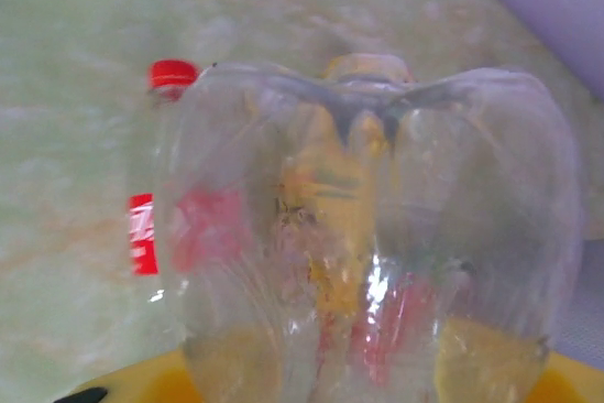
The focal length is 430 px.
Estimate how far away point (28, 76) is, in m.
0.26
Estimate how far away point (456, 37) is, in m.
0.48
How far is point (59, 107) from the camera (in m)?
0.26
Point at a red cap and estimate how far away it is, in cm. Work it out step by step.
Location: (167, 73)
Endpoints: (149, 74), (199, 71)
Apparent span = sqrt((199 - 149)^2 + (74 - 71)^2) = 50 px
True span: about 2.9 cm
Distance = focal length * true span / apparent span = 430 * 2.9 / 50 = 24.9 cm
